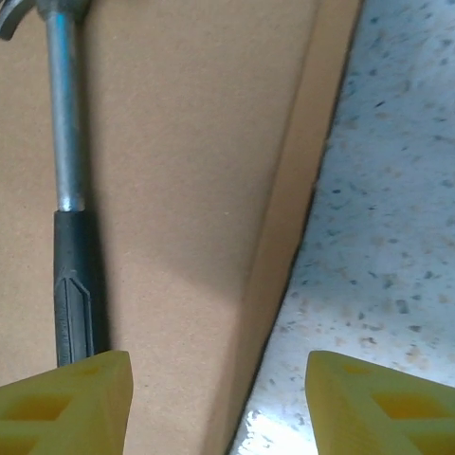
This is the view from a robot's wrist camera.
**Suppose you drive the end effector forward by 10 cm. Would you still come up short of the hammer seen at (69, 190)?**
No.

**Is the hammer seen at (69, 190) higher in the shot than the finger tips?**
Yes.

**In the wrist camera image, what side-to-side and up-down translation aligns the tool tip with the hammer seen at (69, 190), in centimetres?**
left by 5, up by 3

